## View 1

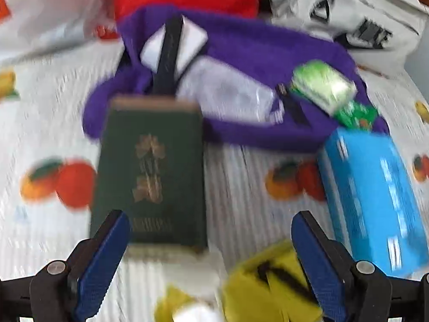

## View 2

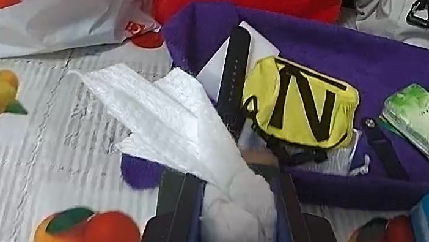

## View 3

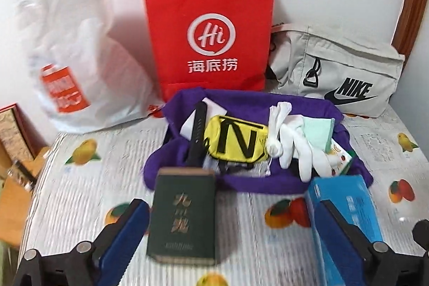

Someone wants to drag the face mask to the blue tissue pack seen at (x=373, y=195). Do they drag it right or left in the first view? right
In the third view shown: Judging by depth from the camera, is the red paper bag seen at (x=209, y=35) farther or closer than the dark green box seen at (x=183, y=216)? farther
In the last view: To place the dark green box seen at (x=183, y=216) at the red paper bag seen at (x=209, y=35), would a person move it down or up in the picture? up
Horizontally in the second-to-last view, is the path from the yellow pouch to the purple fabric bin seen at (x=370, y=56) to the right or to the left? right
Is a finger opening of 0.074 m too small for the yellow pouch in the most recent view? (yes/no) yes
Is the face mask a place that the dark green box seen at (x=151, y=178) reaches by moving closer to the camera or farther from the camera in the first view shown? farther
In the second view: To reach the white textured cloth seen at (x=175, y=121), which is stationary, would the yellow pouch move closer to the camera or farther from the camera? closer
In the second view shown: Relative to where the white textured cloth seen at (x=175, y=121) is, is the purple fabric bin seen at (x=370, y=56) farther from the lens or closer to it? farther
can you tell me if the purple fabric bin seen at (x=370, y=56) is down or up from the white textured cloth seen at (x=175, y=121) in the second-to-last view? up
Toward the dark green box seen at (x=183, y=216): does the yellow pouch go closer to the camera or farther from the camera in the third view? closer
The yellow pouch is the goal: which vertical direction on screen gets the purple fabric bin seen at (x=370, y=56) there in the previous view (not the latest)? down
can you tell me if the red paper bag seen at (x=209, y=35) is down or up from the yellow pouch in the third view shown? up
